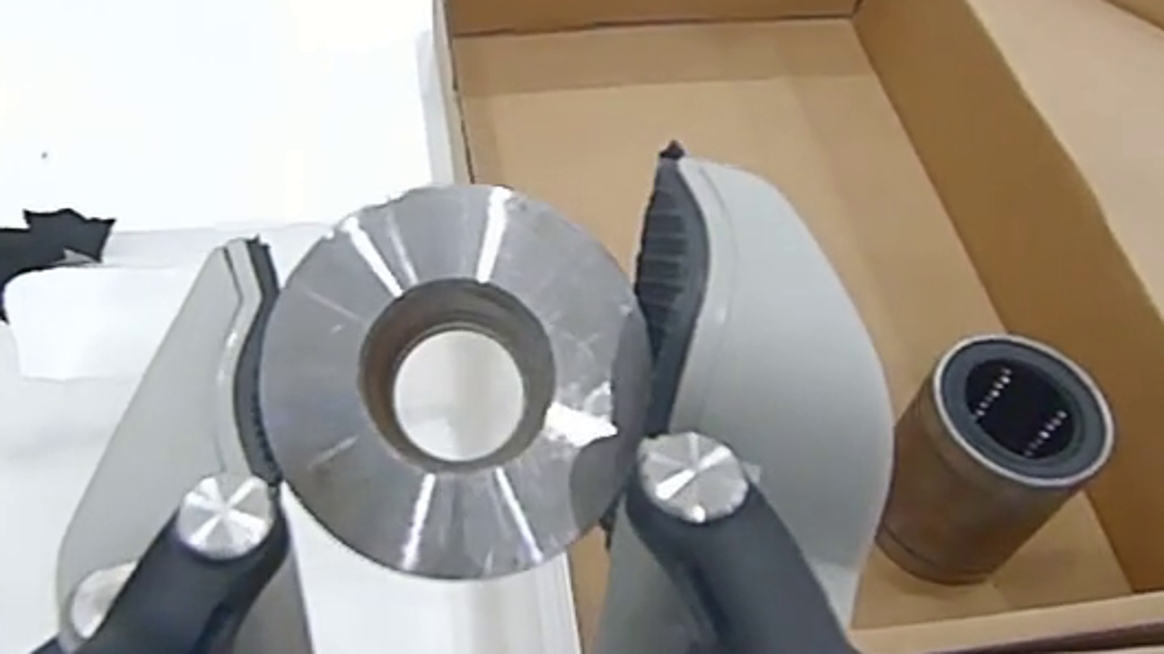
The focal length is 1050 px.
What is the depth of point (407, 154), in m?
0.454
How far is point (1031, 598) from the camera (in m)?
0.336
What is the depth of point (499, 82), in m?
0.476
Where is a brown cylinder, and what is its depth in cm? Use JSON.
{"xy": [965, 455], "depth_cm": 29.4}
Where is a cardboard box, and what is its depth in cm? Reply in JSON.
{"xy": [995, 141], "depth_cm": 41.0}
